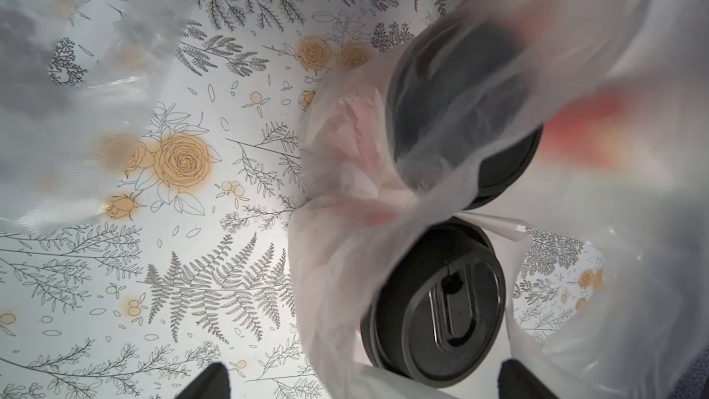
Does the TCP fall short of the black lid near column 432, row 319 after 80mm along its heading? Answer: No
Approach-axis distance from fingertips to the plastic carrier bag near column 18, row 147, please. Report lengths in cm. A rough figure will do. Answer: 15cm
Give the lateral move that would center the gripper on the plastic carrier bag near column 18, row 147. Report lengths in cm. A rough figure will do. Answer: 24cm to the left
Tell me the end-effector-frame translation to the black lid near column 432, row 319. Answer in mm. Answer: 34mm to the right; 29mm down; 48mm forward
